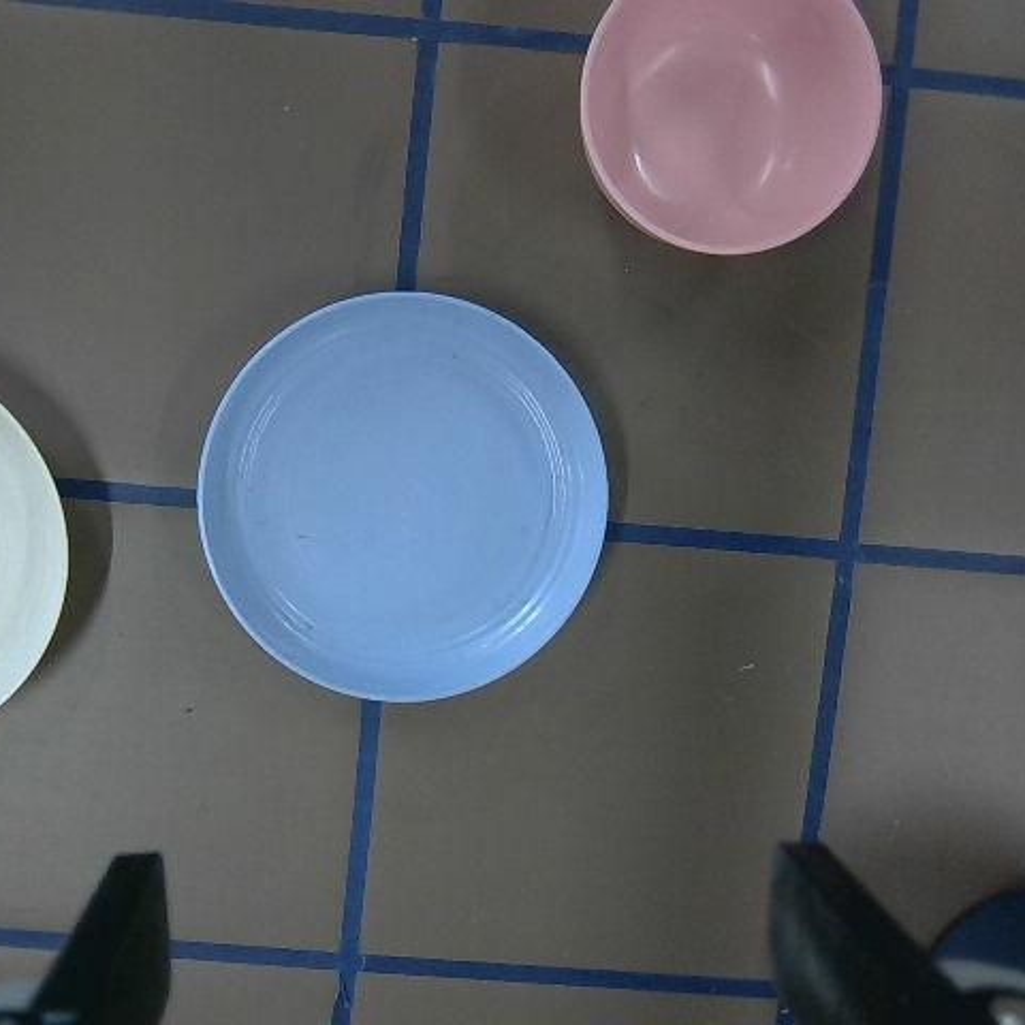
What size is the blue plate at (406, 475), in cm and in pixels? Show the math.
Real size: about 20.2 cm
Opposite edges: (199, 496), (607, 496)
Size in pixels = 607 - 199 = 408 px
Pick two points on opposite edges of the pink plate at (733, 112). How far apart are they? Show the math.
Real size: about 13.2 cm
Opposite edges: (584, 127), (876, 127)
Size in pixels = 876 - 584 = 292 px
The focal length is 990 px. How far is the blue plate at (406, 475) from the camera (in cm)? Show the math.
Depth = focal length * real size / size in pixels = 990 * 20.2 / 408 = 49.0 cm
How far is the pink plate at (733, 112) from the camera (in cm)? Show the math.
Depth = focal length * real size / size in pixels = 990 * 13.2 / 292 = 44.8 cm
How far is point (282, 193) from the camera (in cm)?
49.6
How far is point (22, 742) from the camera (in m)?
0.516
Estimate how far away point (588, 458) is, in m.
0.494
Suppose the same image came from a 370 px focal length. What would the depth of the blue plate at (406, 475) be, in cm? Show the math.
Depth = focal length * real size / size in pixels = 370 * 20.2 / 408 = 18.3 cm
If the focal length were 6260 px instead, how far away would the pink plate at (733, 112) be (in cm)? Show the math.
Depth = focal length * real size / size in pixels = 6260 * 13.2 / 292 = 283.0 cm
